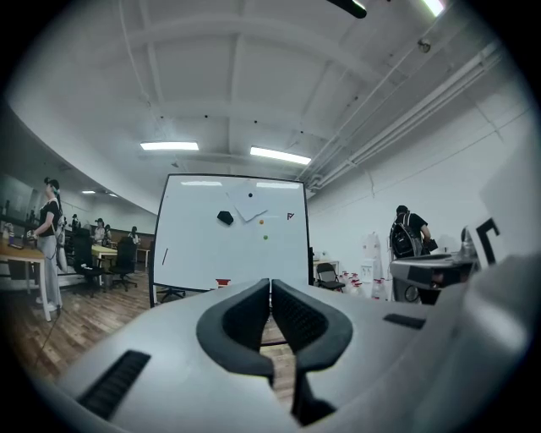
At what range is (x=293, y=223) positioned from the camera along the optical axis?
1021mm

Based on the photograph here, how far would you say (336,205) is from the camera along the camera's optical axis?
3.44 m

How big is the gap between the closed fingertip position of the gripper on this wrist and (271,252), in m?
0.85

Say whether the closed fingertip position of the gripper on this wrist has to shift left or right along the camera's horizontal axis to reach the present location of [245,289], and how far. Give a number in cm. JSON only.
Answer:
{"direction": "left", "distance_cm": 2.6}

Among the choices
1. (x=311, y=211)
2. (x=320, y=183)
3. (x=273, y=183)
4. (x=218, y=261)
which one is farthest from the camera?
(x=311, y=211)

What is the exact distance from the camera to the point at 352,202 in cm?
289.0

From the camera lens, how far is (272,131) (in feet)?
9.24

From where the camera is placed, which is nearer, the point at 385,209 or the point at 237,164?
the point at 385,209

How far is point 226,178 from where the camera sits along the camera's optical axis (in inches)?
39.81

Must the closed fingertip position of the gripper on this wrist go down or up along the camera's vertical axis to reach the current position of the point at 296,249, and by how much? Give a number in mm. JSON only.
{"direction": "down", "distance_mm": 207}

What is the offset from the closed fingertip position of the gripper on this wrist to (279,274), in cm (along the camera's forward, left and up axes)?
(79.0, -5.8, -37.7)

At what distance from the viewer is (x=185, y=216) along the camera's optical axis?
87.6 cm

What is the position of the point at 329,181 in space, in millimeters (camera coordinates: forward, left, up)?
(3337, -1652, 992)

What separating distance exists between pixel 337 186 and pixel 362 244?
1886 mm

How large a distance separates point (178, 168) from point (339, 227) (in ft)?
16.17

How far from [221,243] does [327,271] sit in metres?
2.64

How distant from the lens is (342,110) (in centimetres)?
205.9

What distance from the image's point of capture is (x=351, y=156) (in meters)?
2.27

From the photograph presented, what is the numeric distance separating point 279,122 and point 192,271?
3.19 meters

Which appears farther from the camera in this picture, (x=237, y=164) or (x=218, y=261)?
(x=237, y=164)

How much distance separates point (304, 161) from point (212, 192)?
7.210 feet

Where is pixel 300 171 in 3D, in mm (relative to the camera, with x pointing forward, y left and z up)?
(3983, -982, 1486)

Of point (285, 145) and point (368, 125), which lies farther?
point (285, 145)

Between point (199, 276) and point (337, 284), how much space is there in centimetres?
240.8

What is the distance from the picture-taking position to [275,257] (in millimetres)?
926

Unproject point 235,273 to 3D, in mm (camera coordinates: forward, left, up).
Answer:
(847, 249, -405)

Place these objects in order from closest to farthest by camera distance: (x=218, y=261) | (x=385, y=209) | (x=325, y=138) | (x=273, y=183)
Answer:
1. (x=218, y=261)
2. (x=273, y=183)
3. (x=385, y=209)
4. (x=325, y=138)
